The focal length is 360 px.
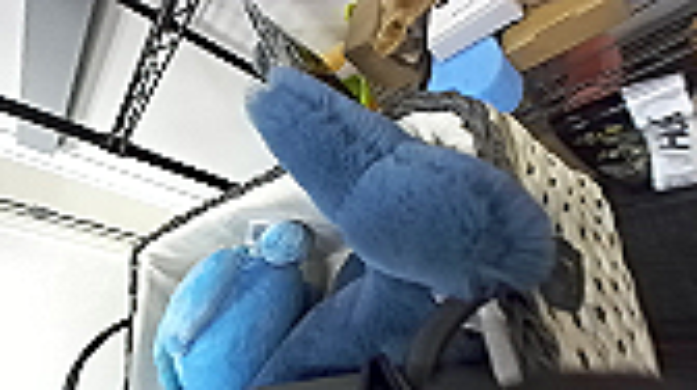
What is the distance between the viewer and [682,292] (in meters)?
0.666

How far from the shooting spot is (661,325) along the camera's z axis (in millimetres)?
683

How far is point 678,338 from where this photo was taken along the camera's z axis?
2.181 ft

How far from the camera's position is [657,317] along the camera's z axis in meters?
0.695

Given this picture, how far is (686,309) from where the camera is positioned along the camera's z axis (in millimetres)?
659
